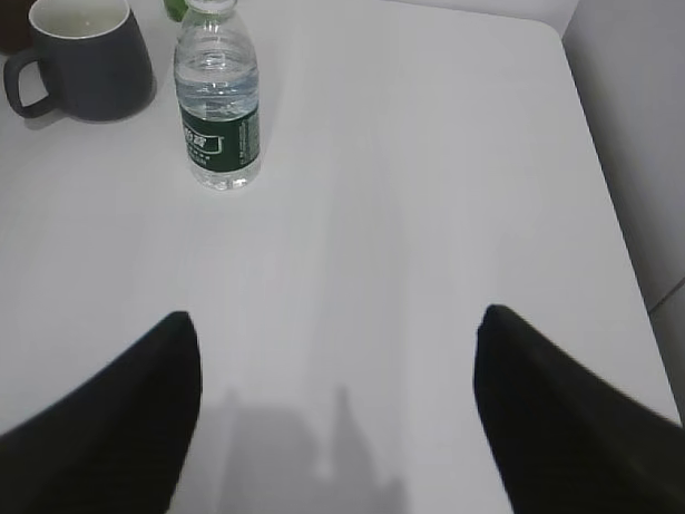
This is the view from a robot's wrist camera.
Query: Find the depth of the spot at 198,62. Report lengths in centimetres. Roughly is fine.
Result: Roughly 38 centimetres
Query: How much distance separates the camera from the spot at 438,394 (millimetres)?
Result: Roughly 374 millimetres
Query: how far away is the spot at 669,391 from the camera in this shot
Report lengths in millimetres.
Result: Roughly 388 millimetres
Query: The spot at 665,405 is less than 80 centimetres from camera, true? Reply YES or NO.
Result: YES
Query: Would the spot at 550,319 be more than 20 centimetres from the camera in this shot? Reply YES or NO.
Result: YES
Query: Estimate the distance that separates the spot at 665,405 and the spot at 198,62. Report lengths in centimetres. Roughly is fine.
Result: Roughly 40 centimetres
